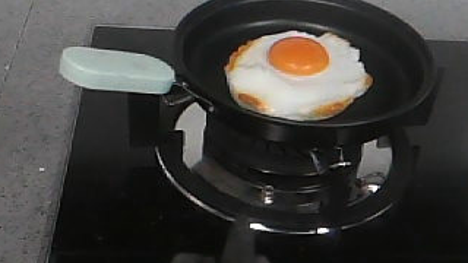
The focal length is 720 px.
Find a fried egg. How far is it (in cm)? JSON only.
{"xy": [297, 73], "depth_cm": 45.0}
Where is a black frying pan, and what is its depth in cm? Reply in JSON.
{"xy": [404, 78], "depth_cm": 44.7}
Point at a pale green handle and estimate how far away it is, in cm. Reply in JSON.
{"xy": [114, 70], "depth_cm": 36.8}
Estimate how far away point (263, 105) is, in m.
0.43
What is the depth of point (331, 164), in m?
0.41
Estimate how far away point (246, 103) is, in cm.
43.2
